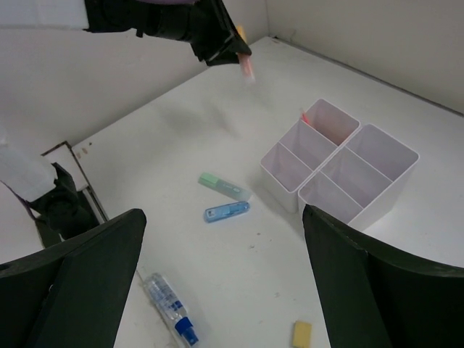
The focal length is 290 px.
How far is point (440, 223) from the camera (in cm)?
46.0
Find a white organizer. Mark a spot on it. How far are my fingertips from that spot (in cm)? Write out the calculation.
Where the fingertips would meet: pixel (223, 213), depth: about 14.9 cm
White organizer: pixel (353, 174), depth: about 46.5 cm
Ahead = object depth - fingertip depth = 46.5 - 14.9 = 31.6 cm
Right of the fingertips: about 20.1 cm
Down from the fingertips: about -2.2 cm
Total distance = sqrt(ahead^2 + right^2 + down^2) = sqrt(31.6^2 + 20.1^2 + (-2.2)^2) = 37.5 cm
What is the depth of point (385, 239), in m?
0.461
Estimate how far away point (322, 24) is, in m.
0.769
